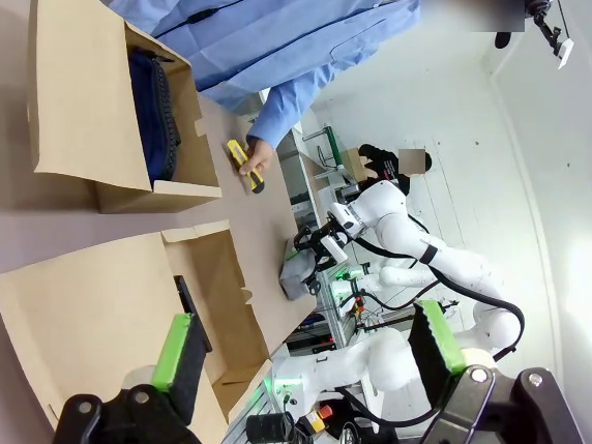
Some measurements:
1. Which is at less depth: pixel [94, 209] or pixel [65, 99]?
pixel [65, 99]
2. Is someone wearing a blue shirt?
Yes, a light blue one.
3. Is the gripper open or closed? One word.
Open
4. How much is the distance from pixel [3, 42] to the navy pouch at [155, 110]? In m, please. Leave out the unit.
0.222
5. Say the depth of pixel [311, 422]. In m, please. Leave out the unit.
1.055
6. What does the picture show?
A robot gripper is over a table with two open cardboard boxes, one holding a dark blue item, while a person in blue holds a yellow and black tool and white robot arms stand in the background.
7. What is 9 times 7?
It's 63.
8. Is the knife at [240, 157] farther from the camera than the navy pouch at [155, 110]? Write 1 for yes and 0 for no.
1
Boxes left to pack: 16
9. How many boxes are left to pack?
There are 16 boxes left to pack.
